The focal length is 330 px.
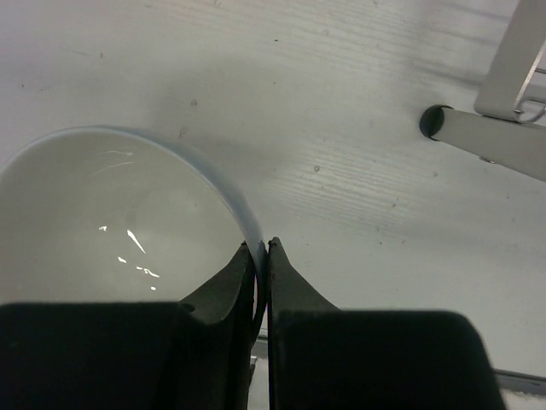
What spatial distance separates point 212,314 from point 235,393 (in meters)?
0.017

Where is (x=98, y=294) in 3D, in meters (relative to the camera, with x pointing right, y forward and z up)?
(-0.091, 0.166, -0.044)

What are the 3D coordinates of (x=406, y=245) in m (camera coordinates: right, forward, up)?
(0.099, 0.255, -0.029)

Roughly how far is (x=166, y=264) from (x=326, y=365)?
0.536 feet

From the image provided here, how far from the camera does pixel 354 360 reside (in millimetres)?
31

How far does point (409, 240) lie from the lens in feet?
0.833

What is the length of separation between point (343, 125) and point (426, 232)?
0.106 meters

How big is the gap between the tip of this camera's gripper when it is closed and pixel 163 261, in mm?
63

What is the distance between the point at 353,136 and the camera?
224 millimetres

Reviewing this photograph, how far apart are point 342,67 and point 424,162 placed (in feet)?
0.285

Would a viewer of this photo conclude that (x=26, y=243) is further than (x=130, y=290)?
No

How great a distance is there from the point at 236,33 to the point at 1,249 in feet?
0.539

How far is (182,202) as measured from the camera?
6.65 inches

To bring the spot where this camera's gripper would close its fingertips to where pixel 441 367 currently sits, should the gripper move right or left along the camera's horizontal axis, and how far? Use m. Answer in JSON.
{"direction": "right", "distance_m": 0.023}

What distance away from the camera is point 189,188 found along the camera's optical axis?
165 millimetres

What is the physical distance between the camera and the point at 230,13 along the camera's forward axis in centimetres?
19.6

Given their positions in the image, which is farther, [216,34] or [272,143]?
[272,143]

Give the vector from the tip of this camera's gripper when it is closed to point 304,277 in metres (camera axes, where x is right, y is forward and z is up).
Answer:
(0.029, 0.112, -0.030)

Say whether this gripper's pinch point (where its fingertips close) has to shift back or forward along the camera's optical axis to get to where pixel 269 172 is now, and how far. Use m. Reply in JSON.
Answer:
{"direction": "forward", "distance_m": 0.083}

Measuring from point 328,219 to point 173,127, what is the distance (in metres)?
0.125

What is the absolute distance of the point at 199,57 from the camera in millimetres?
204

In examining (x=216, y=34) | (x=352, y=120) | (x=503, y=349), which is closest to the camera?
(x=216, y=34)

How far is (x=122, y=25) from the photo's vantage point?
0.644 feet

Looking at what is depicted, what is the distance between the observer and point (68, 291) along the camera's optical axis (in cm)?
15.7

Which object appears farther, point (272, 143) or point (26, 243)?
point (272, 143)

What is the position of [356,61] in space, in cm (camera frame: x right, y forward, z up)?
(4.9, 20.7, 9.2)

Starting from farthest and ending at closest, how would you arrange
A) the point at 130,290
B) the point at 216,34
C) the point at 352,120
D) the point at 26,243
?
the point at 352,120, the point at 216,34, the point at 130,290, the point at 26,243
